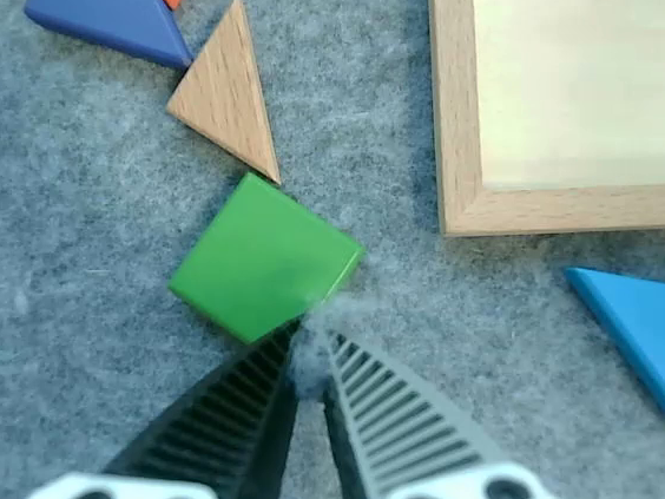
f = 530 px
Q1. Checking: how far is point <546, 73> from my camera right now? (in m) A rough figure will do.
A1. approximately 0.14 meters

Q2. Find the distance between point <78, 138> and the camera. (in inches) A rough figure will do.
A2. approximately 6 inches

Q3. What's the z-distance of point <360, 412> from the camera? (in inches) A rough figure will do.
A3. approximately 4 inches

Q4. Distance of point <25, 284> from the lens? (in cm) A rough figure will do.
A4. approximately 14 centimeters

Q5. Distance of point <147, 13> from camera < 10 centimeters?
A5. no

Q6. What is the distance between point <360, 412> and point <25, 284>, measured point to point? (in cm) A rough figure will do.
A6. approximately 10 centimeters

